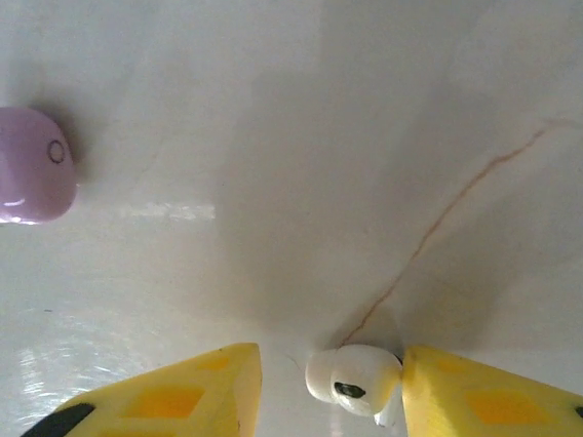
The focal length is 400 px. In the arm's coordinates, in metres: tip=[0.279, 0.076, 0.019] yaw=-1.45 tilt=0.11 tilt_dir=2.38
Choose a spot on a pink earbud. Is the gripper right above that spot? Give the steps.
Pink earbud: at (31, 167)
Spot straight below the gripper: (333, 349)
Error right in the image ~ -0.053 m
Error up in the image ~ 0.049 m
Image right, in the arm's axes = (cos(yaw), sin(yaw)) = (cos(-1.45), sin(-1.45)) = (0.121, -0.993)
Image up, in the arm's axes = (-sin(yaw), cos(yaw)) = (0.993, 0.121)
Move = error right * image right + error up * image up = -0.053 * (0.121, -0.993) + 0.049 * (0.993, 0.121) = (0.042, 0.059) m
Target = tip + move = (0.279, 0.076) + (0.042, 0.059) = (0.321, 0.135) m
Distance to move = sqrt(0.042**2 + 0.059**2) = 0.072 m
Lined up (within 0.02 m)? 0.072 >= 0.02, so no
